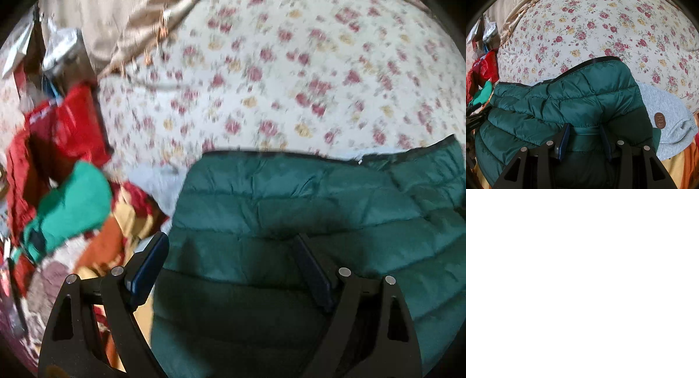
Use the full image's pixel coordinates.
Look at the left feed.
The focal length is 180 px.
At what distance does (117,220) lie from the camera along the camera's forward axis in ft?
0.827

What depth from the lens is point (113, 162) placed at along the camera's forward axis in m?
0.404

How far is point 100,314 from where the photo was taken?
0.146 metres

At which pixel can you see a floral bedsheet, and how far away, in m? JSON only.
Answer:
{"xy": [291, 87], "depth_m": 0.260}

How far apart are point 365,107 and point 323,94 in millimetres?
80

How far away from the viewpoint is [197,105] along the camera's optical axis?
12.95 inches

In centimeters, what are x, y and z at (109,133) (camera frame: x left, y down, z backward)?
(34.6, -16.3, -41.2)

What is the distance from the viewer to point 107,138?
1.382ft

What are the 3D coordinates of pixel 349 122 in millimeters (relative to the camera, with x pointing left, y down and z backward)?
(-194, -111, -233)

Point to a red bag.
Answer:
[67, 131]

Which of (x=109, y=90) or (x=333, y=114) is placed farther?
(x=109, y=90)

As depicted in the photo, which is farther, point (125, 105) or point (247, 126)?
point (125, 105)

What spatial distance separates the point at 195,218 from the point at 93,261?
0.204 m

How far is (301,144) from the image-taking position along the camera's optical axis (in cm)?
26.5

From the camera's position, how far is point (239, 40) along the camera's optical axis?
259 millimetres

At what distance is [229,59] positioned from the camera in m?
0.283

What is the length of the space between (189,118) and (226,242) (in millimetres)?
280

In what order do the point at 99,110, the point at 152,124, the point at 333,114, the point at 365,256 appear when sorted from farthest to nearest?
the point at 99,110 → the point at 152,124 → the point at 333,114 → the point at 365,256

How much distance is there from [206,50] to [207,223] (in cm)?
34.4

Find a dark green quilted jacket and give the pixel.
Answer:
(291, 204)

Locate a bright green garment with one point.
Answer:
(76, 204)
